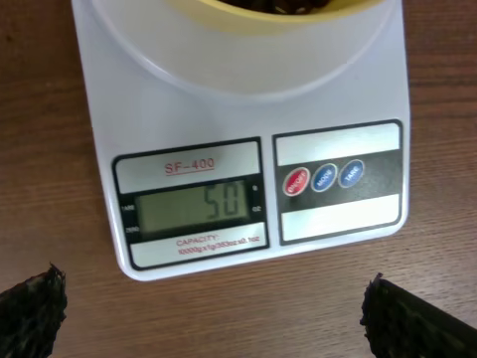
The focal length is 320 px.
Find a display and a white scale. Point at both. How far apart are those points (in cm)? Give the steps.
Display: at (205, 204), depth ≈ 15.4 cm
White scale: at (251, 123), depth ≈ 14.9 cm
Difference in the image plane ≈ 4.3 cm
Depth difference = 15.4 - 14.9 = 0.5 cm
Total distance = √(difference in the image plane² + depth difference²) = √(4.3² + 0.5²) = 4.3 cm
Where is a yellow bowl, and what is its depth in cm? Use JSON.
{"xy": [223, 16], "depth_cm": 9.2}
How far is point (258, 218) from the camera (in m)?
0.16
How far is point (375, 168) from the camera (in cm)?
16.4
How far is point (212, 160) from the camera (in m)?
0.15
